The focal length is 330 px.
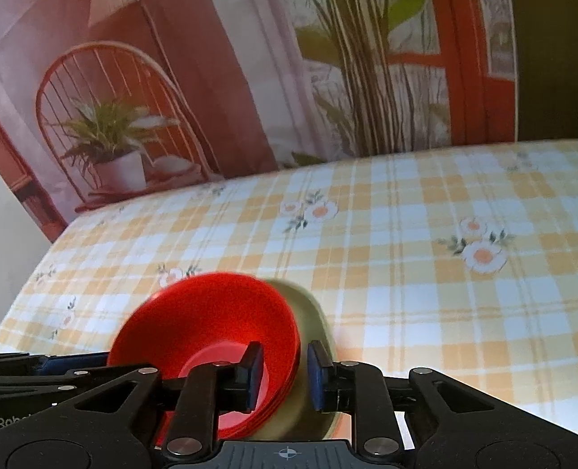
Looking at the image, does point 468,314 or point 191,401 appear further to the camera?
point 468,314

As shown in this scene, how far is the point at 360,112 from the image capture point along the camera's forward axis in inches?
17.78

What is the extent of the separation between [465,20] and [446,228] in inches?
10.94

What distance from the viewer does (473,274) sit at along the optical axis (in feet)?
0.775

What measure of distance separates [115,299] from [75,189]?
1.679ft

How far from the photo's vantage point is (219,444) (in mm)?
54

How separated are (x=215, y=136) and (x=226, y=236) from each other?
240 millimetres

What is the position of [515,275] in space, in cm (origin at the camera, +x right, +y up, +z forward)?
(18.0, -2.8, 22.0)

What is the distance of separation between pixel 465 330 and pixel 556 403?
0.087 metres

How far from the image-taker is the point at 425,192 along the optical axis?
0.331 metres

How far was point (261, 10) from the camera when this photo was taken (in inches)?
14.73

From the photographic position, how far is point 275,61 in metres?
0.427

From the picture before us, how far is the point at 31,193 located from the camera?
0.741m

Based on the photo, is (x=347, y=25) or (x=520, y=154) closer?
(x=520, y=154)

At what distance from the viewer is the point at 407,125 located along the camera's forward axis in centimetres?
43.8

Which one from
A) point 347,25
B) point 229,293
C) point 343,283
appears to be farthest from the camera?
point 347,25

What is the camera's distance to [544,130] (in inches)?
14.53

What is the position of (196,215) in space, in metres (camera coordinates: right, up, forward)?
(-0.122, 0.027, 0.432)

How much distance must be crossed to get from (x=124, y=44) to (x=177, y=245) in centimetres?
35.0

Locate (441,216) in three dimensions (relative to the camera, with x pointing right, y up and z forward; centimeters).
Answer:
(14.5, 1.9, 29.7)

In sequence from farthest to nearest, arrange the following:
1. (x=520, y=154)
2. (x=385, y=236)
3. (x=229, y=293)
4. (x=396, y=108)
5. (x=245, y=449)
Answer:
(x=396, y=108) > (x=520, y=154) > (x=385, y=236) > (x=229, y=293) > (x=245, y=449)

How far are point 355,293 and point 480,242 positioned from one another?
12.1 cm
